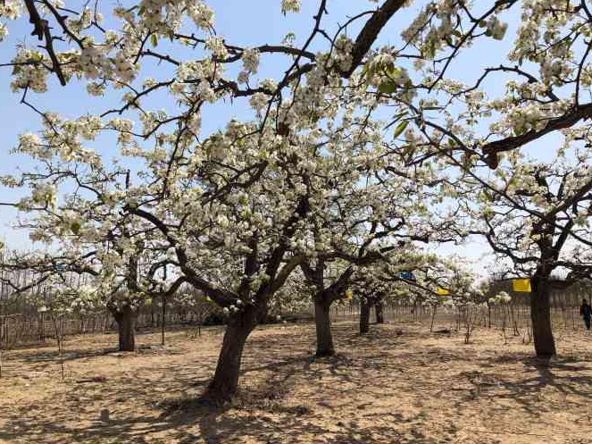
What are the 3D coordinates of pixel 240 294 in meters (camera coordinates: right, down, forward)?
(-0.98, 1.28, 7.62)

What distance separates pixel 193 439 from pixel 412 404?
3.66 m

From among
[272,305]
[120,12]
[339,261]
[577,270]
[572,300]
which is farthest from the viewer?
[572,300]

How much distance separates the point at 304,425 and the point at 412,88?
517 centimetres

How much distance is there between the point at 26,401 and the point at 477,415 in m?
7.85

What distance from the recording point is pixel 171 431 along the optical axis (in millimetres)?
6008

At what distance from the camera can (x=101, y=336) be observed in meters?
21.8

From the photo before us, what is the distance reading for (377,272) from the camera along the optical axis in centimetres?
913

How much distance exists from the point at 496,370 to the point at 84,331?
21.8 m

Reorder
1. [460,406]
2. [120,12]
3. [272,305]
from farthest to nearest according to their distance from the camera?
[272,305] → [460,406] → [120,12]

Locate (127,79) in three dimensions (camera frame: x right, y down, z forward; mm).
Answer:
(-992, -839, 2549)

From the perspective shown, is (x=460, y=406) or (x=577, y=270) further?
(x=577, y=270)

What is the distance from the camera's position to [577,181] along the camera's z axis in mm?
9500

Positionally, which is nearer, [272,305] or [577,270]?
[577,270]

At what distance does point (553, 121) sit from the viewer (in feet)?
10.3

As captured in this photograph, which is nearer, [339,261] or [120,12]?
[120,12]

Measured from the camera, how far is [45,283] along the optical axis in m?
13.1

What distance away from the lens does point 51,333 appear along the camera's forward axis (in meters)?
21.4

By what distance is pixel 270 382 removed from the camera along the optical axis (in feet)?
29.1

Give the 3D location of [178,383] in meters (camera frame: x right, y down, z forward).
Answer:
(-2.46, 3.37, 8.99)

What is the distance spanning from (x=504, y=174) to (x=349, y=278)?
25.2 ft

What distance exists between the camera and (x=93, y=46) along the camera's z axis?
108 inches

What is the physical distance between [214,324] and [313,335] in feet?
36.8
